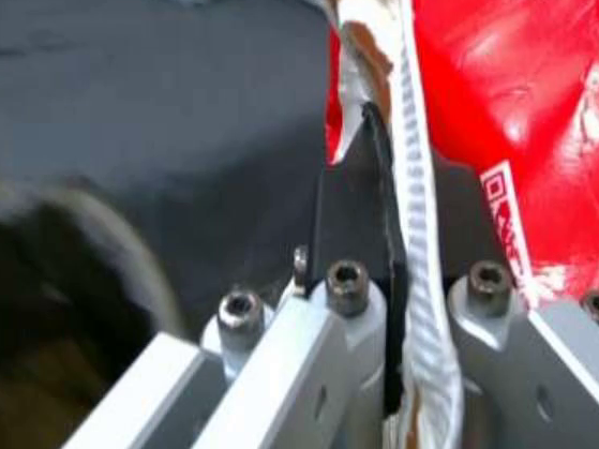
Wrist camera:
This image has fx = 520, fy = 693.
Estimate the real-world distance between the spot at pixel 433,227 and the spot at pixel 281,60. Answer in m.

About 0.903 m

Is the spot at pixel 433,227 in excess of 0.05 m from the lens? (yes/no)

Yes

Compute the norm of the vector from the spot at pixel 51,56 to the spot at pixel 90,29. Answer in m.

About 0.120 m

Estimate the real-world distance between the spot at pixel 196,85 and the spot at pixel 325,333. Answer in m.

About 0.862 m

